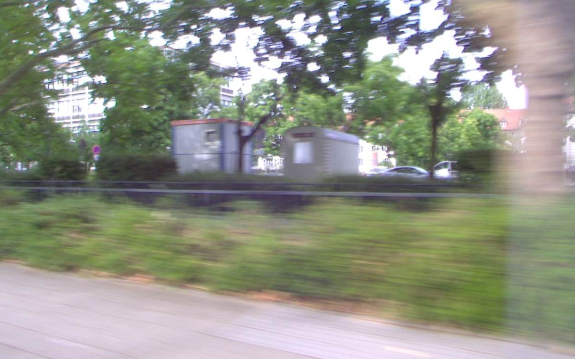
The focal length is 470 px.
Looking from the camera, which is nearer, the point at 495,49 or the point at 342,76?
the point at 495,49

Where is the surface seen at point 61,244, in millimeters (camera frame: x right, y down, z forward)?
(-3135, 874, 6463)

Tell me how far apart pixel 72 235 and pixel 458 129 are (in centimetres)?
5366

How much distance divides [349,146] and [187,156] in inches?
294

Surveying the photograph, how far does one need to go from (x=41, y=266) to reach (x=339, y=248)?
4.44m

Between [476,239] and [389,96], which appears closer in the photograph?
[476,239]

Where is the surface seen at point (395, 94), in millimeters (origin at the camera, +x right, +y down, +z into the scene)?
(6383, -4837, 28254)

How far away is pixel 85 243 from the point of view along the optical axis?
642 cm

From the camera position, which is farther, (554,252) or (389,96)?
(389,96)

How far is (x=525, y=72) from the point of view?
4.17m

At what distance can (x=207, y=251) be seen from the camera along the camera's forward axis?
5478 mm

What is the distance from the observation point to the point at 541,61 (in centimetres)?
405

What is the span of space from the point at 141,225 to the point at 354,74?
56.3ft

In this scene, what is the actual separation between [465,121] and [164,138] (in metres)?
44.8

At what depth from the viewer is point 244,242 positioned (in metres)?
5.16

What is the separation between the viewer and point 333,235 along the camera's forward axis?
17.8 feet

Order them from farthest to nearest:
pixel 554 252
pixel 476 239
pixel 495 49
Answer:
pixel 495 49 > pixel 476 239 > pixel 554 252

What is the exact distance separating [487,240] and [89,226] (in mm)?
5547

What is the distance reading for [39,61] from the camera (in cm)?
1179

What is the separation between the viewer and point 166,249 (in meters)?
5.53

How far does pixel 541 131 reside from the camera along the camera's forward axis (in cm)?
413

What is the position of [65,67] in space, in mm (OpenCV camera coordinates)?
(-7897, -3862, 16526)

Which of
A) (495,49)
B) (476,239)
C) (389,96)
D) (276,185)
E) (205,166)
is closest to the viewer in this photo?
(476,239)
